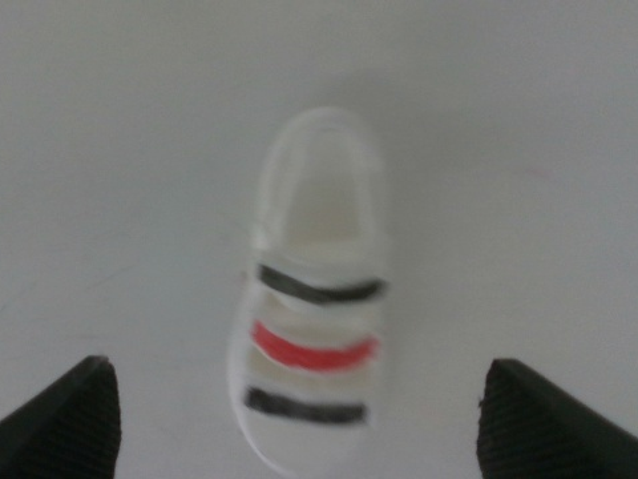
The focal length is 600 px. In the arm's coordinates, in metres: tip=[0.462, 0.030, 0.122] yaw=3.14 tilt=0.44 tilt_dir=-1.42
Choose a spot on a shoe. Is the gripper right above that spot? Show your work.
Shoe: at (310, 288)
Going straight down, the gripper lands at: (305, 351)
Gap right in the image ≈ 0.002 m
Gap up in the image ≈ 0.022 m
Image right, in the arm's axes = (cos(yaw), sin(yaw)) = (cos(3.14), sin(3.14)) = (-1.000, 0.002)
Image up, in the arm's axes = (-sin(yaw), cos(yaw)) = (-0.002, -1.000)
Move = gap right × image right + gap up × image up = 0.002 × (-1.000, 0.002) + 0.022 × (-0.002, -1.000) = (-0.002, -0.022) m
Goal = tip + move = (0.462, 0.030) + (-0.002, -0.022) = (0.460, 0.008) m
Length of the move = √((-0.002)² + (-0.022)²) = 0.022 m
Lined up (within 0.02 m)? 0.022 ≥ 0.02, so no
